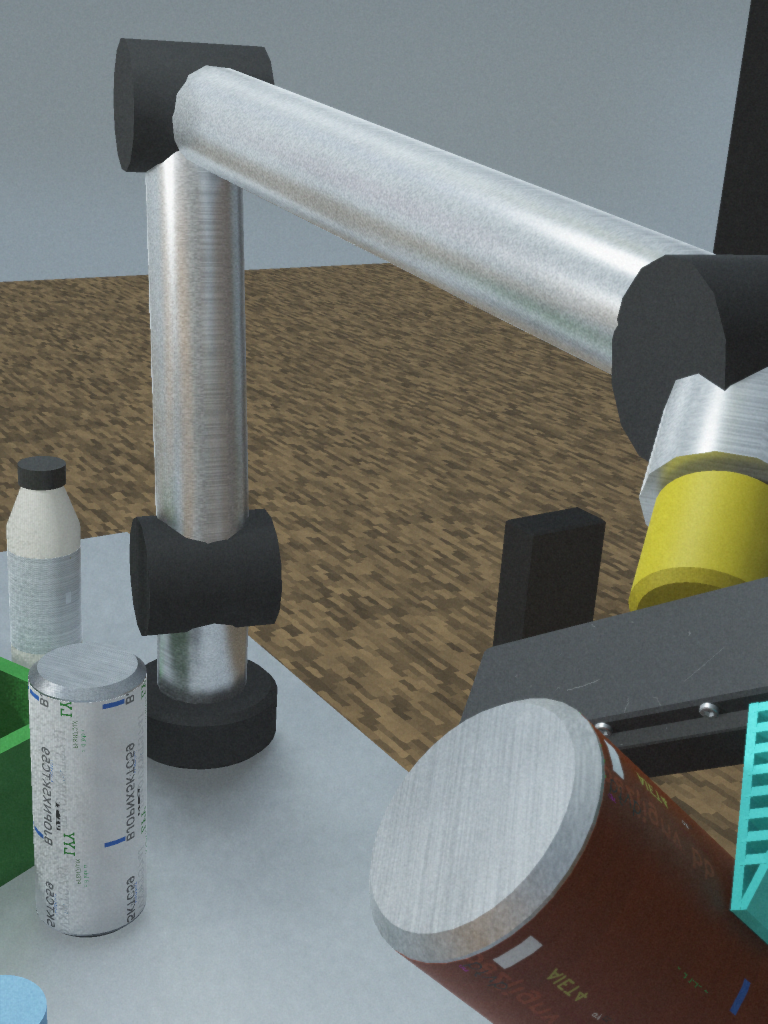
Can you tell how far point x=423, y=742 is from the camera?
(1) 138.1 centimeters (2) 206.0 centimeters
(2)
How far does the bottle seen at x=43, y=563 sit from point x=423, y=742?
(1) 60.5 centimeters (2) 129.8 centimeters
(2)
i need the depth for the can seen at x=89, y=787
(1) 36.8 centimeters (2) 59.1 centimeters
(2)
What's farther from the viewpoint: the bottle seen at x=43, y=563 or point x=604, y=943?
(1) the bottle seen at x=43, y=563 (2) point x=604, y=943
(1)
